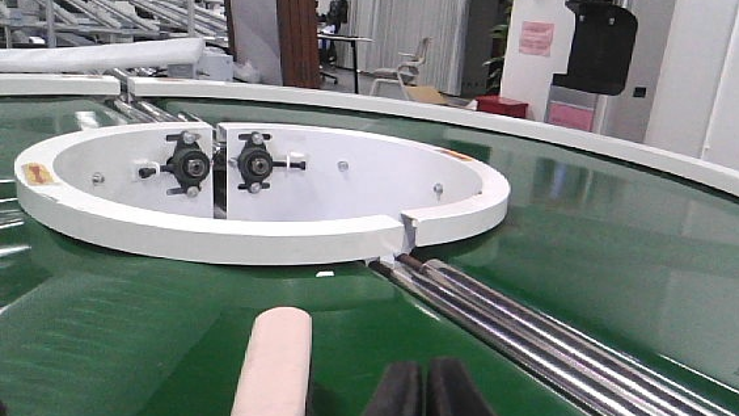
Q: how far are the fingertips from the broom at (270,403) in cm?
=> 23.3
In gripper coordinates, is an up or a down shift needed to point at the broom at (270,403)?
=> down
